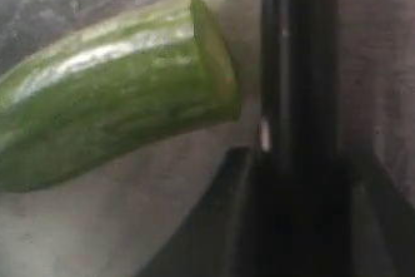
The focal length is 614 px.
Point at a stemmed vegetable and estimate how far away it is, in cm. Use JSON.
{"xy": [107, 95], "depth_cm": 11.1}
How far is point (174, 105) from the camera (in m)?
0.113
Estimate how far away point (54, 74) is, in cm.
11.3
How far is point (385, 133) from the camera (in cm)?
13.4
